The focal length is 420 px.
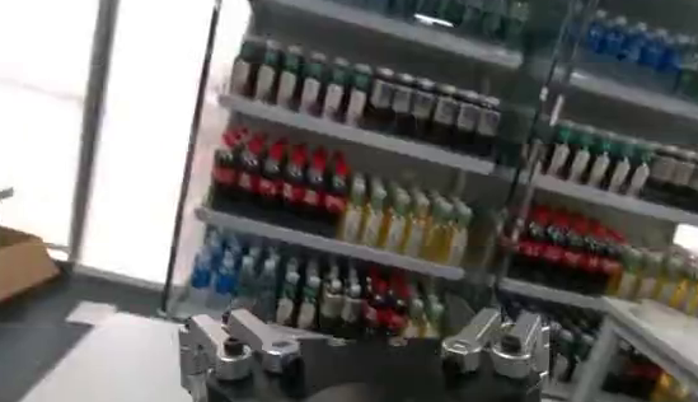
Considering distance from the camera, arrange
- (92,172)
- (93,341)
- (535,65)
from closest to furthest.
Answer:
1. (93,341)
2. (535,65)
3. (92,172)

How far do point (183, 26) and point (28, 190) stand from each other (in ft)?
3.43

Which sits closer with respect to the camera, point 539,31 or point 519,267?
point 539,31

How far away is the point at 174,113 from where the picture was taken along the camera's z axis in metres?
1.82

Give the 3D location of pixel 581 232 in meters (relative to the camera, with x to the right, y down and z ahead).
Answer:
(0.780, 0.105, 1.432)

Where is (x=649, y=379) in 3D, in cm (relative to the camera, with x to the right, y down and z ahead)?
(105.1, 62.7, 150.5)

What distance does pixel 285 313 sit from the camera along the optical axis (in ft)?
4.46

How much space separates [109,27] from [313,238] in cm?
131.6

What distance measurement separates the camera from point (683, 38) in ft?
4.59

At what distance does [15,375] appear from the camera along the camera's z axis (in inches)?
52.87

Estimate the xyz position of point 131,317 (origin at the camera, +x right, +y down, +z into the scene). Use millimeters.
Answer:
(-300, 161, 566)

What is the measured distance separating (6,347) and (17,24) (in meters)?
1.31

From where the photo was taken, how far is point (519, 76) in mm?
1328

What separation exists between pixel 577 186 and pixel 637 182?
0.744 ft

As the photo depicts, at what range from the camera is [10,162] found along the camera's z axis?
1.83m

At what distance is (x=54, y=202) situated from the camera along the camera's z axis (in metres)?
1.88

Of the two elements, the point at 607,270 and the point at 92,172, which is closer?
the point at 607,270

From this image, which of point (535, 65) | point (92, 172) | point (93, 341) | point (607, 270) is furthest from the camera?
point (92, 172)

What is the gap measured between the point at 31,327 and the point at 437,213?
1.59m

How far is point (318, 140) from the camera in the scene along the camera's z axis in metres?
1.58

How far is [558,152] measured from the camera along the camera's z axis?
138.2 centimetres

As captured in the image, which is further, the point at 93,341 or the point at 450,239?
the point at 450,239

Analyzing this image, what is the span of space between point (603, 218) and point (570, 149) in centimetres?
49.8
